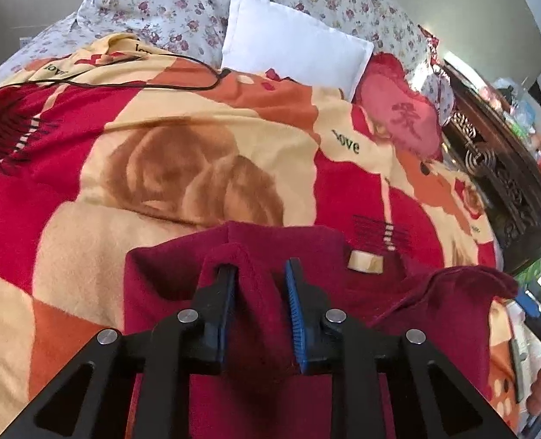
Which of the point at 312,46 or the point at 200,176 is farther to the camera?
the point at 312,46

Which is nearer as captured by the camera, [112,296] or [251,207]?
[112,296]

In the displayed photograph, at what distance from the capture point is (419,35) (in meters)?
0.678

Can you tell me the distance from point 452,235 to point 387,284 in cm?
30.5

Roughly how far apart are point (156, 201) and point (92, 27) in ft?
2.206

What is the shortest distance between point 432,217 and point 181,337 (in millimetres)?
508

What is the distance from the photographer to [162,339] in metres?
0.066

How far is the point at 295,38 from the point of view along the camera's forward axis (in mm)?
569

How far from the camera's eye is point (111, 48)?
0.387m

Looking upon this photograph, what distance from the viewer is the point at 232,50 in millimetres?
562

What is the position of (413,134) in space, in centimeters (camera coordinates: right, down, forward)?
(45.3, -26.1, 71.8)

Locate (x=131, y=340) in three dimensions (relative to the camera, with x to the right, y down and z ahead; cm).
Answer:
(-4.3, 3.9, 7.0)

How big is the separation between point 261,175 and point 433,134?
778 mm

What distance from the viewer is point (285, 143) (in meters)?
0.316

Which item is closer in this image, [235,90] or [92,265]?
[92,265]

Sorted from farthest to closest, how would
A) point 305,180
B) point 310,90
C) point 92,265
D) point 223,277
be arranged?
point 310,90 > point 305,180 > point 92,265 > point 223,277

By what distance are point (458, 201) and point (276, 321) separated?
2.472 feet

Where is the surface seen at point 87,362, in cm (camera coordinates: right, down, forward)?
(-5.0, 4.1, 5.3)

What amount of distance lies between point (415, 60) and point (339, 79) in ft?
1.258

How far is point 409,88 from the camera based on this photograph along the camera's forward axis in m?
0.754

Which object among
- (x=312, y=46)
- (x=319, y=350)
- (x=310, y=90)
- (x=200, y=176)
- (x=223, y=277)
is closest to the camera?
(x=319, y=350)

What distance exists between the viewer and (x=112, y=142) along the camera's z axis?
0.681ft

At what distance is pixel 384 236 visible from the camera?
0.363m
